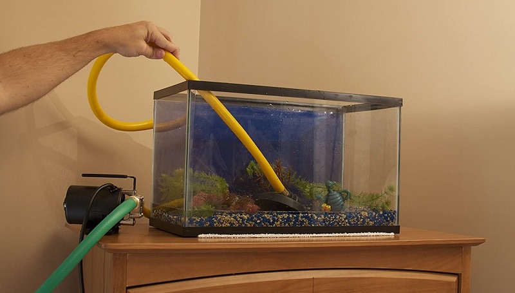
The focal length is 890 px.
Side to side, the width of the black water pump is about 0.16 metres.
In camera coordinates, the yellow hose located at (207, 98) has a depth of 1.79 metres.
The camera sees the black water pump at a depth of 1.76 metres.
Physically, the glass fish tank is about 0.51 metres in length.
